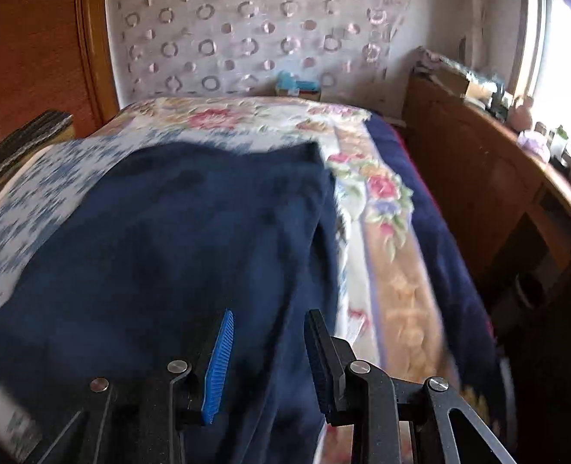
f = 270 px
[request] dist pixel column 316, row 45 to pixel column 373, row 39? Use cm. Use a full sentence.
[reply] The straight-line distance between pixel column 316, row 45 and pixel column 373, row 39 is 42.5 centimeters.
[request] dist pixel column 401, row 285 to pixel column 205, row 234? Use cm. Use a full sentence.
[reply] The straight-line distance between pixel column 401, row 285 and pixel column 205, row 234 is 45.9 centimeters.
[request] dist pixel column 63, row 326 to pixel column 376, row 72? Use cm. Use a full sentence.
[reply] The straight-line distance between pixel column 63, row 326 and pixel column 376, row 72 is 216.2 centimeters.
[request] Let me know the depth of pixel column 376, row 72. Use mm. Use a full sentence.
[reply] The distance between the lens and pixel column 376, row 72 is 1671 millimeters.
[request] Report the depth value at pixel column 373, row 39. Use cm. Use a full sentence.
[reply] The camera sees pixel column 373, row 39 at a depth of 149.3 centimeters.
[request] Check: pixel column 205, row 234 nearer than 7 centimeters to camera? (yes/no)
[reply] No
